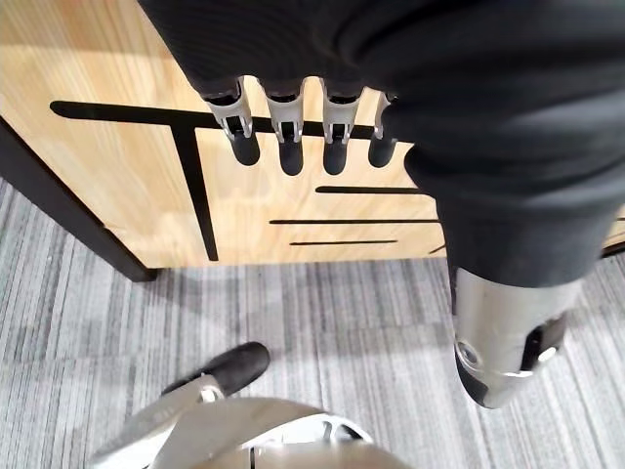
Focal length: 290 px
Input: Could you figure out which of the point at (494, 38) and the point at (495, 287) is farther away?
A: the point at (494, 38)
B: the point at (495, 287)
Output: B
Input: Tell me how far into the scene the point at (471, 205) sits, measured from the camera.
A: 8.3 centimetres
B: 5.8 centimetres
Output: B
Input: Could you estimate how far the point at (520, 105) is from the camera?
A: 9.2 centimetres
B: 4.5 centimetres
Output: B
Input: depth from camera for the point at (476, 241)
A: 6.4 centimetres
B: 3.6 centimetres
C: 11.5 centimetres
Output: A
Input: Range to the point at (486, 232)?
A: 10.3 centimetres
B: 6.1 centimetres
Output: B
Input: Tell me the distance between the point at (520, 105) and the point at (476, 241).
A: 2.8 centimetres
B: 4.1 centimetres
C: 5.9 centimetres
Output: A
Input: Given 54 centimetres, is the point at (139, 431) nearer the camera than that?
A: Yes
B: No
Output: A
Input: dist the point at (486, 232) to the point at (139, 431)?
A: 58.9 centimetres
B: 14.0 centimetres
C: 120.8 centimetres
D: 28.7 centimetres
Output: D
